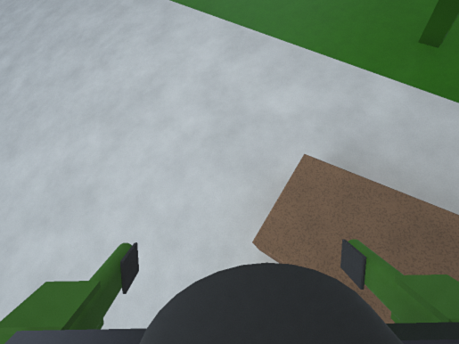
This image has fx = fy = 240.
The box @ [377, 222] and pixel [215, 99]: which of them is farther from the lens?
Pixel [215, 99]
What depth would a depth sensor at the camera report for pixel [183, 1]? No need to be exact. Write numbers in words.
Two hundred three centimetres
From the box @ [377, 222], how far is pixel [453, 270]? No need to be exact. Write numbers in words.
Four centimetres
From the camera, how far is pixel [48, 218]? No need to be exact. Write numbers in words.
Twenty-eight centimetres
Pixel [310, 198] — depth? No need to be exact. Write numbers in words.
Eighteen centimetres
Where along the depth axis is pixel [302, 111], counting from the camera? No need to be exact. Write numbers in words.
Twenty-six centimetres
